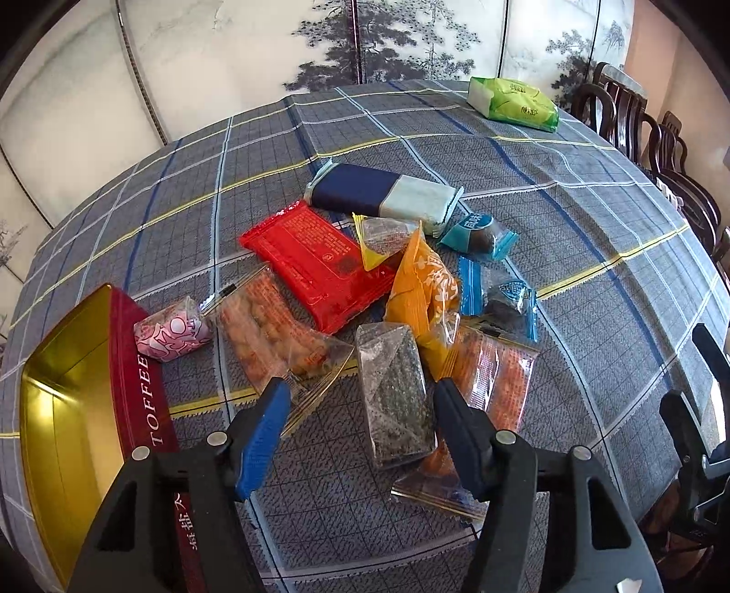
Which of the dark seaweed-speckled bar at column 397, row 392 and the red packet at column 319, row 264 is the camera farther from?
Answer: red packet
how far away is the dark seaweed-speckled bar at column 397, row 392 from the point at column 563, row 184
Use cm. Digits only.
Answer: 30.4
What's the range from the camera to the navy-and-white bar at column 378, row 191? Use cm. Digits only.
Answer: 20.3
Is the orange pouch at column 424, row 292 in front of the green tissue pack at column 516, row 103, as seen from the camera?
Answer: Yes
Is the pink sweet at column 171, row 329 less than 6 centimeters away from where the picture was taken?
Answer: No
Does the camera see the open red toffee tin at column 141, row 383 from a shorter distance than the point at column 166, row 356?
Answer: Yes
